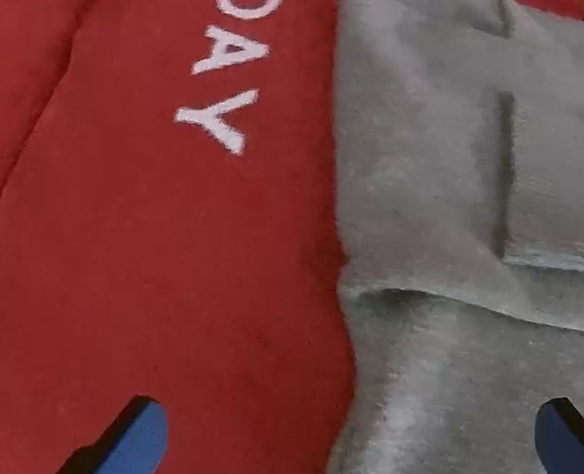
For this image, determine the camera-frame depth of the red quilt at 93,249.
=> From where the picture was taken, the red quilt at 93,249 is about 17.6 cm away.
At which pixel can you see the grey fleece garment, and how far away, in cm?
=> 491,227, 16.6 cm
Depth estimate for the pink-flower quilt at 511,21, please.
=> I don't see any pink-flower quilt in this image.
